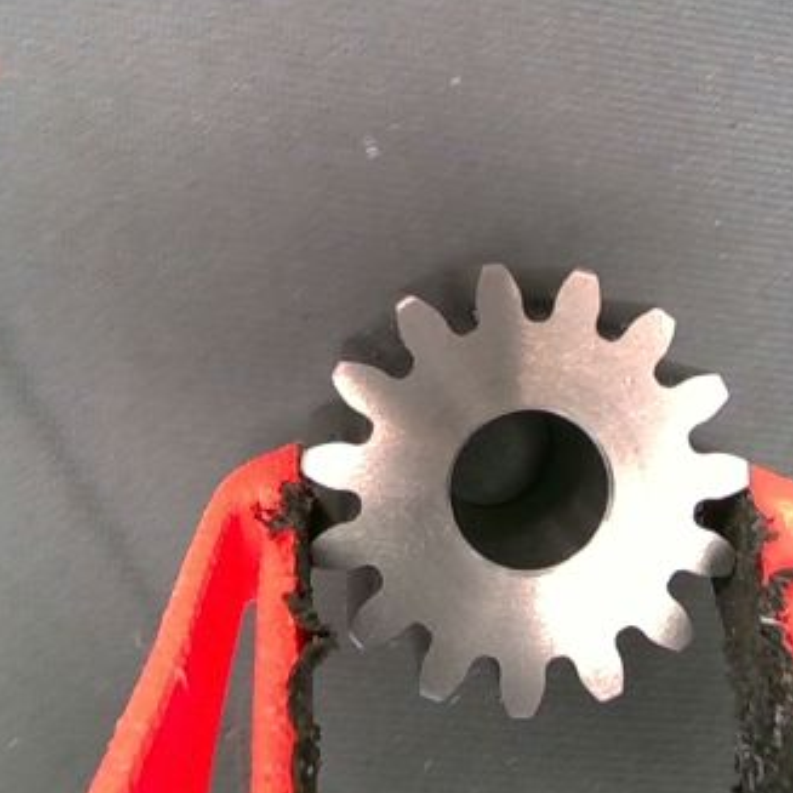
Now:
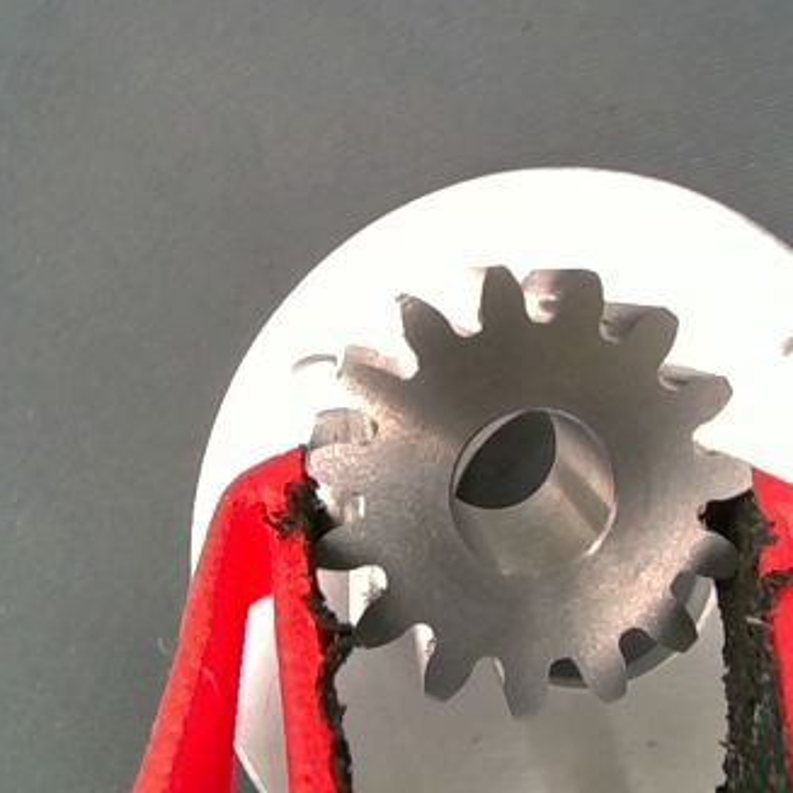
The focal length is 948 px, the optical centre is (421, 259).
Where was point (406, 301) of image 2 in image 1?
moved
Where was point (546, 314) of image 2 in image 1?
moved
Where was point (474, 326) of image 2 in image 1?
moved
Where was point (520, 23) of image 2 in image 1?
out of view
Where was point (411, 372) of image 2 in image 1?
moved
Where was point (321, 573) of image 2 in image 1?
on the gripper
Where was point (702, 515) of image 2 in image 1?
on the gripper
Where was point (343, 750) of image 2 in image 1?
on the gripper
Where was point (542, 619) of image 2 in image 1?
moved
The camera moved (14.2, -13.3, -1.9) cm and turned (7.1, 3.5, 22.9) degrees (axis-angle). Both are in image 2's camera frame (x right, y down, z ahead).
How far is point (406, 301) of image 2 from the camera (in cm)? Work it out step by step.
Same point in image 1: it moved, so can't triangulate
Depth ≈ 8.7 cm
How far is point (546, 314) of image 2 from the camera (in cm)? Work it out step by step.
Same point in image 1: it moved, so can't triangulate
Depth ≈ 8.8 cm
